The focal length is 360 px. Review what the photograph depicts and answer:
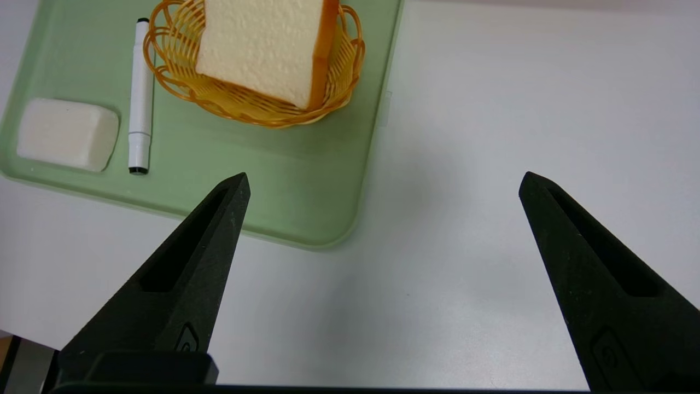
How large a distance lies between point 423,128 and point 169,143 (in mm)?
230

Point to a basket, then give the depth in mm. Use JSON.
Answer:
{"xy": [246, 104], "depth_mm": 289}

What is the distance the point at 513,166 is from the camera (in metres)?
0.268

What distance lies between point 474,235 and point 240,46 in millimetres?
228

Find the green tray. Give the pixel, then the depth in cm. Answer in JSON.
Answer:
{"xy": [296, 185], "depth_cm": 29.7}

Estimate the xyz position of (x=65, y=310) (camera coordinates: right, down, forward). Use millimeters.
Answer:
(-268, 103, 327)

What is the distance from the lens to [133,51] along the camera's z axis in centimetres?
35.0

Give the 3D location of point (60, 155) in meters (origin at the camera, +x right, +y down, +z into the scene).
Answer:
(-0.263, -0.039, 0.316)

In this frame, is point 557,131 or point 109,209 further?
point 109,209

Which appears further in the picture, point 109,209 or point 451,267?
point 109,209

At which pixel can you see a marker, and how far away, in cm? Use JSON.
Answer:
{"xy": [140, 99], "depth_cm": 32.3}

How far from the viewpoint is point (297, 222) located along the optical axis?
11.52 inches

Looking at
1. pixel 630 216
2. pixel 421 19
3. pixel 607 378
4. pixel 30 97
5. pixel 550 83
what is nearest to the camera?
pixel 607 378

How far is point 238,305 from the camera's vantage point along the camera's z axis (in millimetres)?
294

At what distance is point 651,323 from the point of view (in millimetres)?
63

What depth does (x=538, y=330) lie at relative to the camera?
0.814 ft

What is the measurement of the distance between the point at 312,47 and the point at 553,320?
10.05 inches

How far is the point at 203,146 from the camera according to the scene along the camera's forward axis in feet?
1.047

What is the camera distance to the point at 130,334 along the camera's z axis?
0.066 metres

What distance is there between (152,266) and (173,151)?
0.276m
